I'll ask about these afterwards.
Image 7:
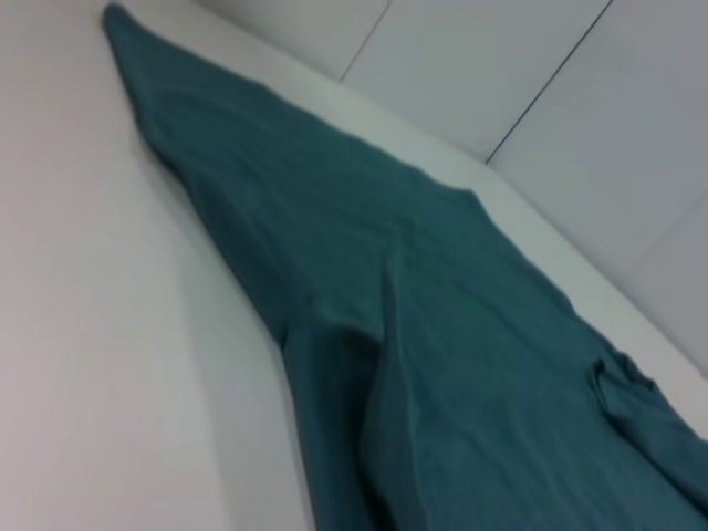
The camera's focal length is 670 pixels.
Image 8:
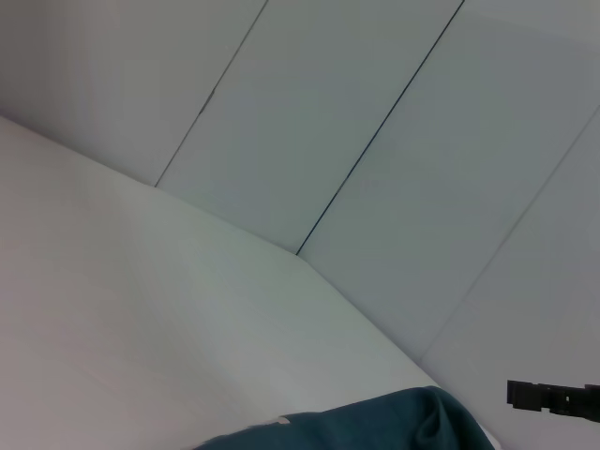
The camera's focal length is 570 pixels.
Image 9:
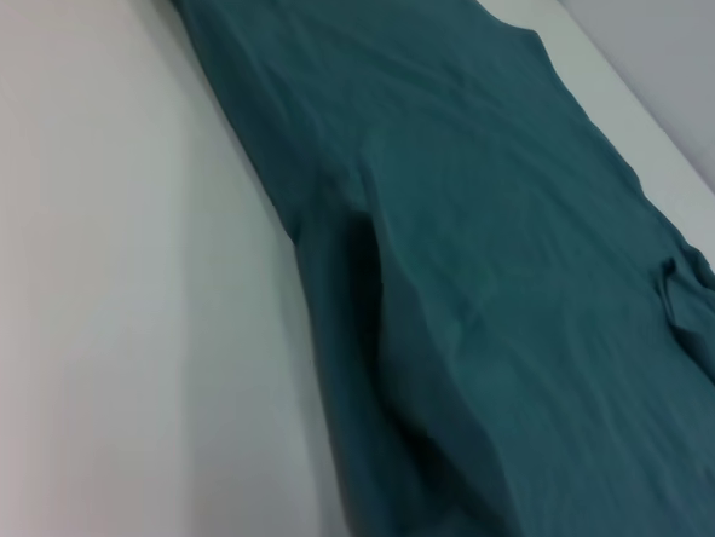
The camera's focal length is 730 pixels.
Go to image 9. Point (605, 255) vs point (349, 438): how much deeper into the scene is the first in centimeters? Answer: 27.5 cm
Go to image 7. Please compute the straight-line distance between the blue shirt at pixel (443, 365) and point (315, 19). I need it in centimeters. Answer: 73.6 cm
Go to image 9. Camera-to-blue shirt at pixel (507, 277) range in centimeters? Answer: 40.4 cm
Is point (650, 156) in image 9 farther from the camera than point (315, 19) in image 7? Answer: no
